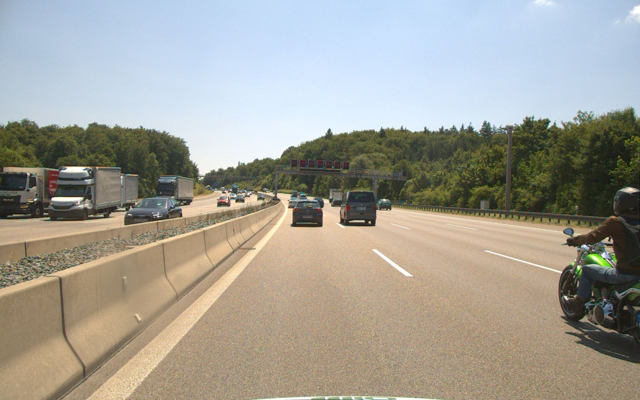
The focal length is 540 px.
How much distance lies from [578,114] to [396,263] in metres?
43.0

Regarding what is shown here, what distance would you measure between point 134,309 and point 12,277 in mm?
1398

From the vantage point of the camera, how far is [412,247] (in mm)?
17068

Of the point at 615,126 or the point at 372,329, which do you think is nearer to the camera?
the point at 372,329

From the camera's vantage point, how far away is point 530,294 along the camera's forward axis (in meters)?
8.69

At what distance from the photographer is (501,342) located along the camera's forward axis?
5.77m

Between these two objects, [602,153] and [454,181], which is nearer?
[602,153]

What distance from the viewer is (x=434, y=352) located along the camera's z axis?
17.8 ft

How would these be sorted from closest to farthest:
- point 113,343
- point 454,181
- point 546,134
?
1. point 113,343
2. point 546,134
3. point 454,181

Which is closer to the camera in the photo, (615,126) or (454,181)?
(615,126)

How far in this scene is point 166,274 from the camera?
791 cm

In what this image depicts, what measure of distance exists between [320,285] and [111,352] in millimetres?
4868

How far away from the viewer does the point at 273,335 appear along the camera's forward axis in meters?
6.00

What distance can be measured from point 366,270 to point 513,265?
3779 mm

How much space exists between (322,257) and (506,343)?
845 cm

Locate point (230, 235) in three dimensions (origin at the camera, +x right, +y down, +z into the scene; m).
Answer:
(-2.73, 1.07, 15.44)

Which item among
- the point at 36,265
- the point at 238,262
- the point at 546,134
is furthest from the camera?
the point at 546,134

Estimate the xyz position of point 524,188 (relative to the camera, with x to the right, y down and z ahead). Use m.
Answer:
(20.46, -0.83, 55.28)

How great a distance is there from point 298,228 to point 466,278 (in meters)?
16.8

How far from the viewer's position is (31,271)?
6631mm

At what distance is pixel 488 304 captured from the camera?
7.94m

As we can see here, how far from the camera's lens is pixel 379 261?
43.2ft

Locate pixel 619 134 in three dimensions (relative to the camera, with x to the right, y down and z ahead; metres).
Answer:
(22.52, -4.55, 41.14)
